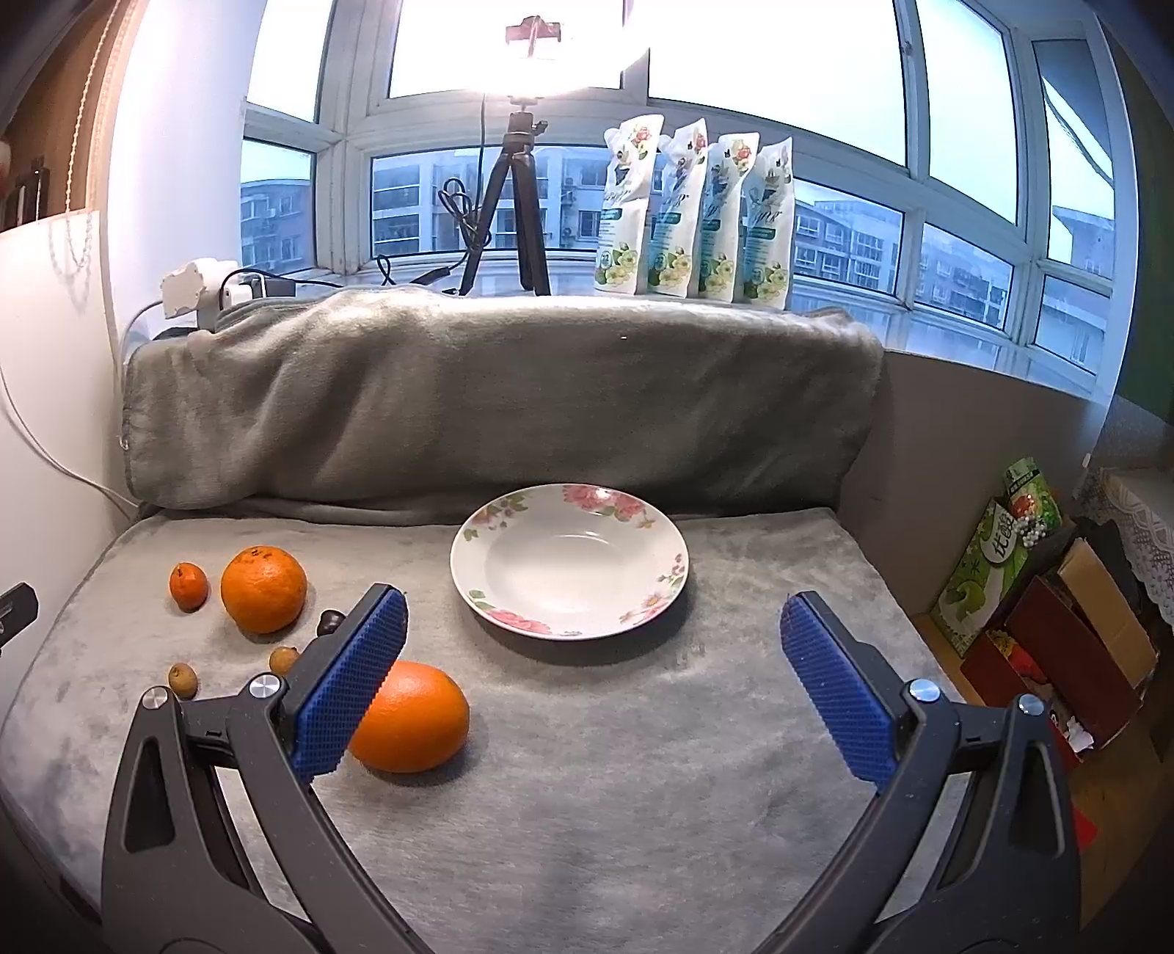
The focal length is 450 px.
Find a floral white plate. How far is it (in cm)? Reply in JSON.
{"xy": [552, 561], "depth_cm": 36.5}
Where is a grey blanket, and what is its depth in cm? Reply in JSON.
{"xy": [360, 405], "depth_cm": 35.9}
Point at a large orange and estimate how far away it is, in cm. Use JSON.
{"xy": [413, 726], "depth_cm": 18.4}
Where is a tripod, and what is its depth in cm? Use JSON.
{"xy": [515, 160], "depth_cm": 37.0}
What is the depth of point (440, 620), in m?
0.307
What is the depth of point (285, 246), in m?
0.795
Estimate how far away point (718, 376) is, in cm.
37.5
